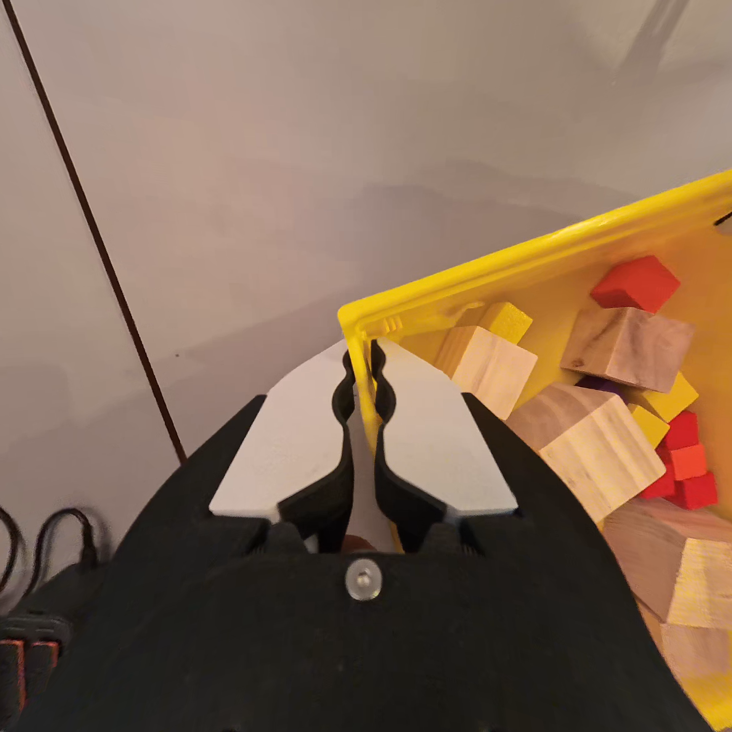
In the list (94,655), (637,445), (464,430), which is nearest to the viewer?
(94,655)

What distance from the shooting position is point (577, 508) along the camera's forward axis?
0.207 feet

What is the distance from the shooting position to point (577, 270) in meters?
0.188

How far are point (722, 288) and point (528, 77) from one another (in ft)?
0.549

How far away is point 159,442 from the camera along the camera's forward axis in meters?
0.220

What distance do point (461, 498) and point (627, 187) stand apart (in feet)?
0.811

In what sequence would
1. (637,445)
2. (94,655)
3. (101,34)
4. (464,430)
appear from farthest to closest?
(101,34)
(637,445)
(464,430)
(94,655)

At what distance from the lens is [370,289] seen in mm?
205

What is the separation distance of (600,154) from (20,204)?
37.8 centimetres

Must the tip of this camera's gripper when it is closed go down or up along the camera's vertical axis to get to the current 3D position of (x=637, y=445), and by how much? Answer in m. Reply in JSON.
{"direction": "down", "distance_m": 0.053}

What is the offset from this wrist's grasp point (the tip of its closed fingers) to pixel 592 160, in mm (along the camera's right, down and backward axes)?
(145, -122, -55)

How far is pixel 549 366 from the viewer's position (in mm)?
204

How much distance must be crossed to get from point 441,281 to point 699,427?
0.735 feet

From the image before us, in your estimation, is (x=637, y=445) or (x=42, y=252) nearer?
(x=637, y=445)

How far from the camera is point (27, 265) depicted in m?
0.206

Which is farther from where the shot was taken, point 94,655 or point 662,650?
point 662,650

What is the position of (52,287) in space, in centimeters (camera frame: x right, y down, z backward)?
(-21.2, -5.3, -20.7)

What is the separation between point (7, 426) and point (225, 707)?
11.74 inches

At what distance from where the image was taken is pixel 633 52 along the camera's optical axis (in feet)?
0.629

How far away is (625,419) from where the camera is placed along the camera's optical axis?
16.6cm

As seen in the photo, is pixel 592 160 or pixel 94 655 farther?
pixel 592 160

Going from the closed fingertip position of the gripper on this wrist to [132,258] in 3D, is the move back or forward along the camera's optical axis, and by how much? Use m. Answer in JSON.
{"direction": "forward", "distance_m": 0.060}

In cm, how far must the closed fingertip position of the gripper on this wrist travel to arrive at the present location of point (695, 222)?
17.8

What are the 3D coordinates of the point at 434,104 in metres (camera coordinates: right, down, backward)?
(0.043, -0.165, -0.194)

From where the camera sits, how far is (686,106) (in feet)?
0.638

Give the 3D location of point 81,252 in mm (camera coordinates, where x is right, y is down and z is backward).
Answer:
(-189, -75, -204)

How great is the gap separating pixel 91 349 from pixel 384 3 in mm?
291
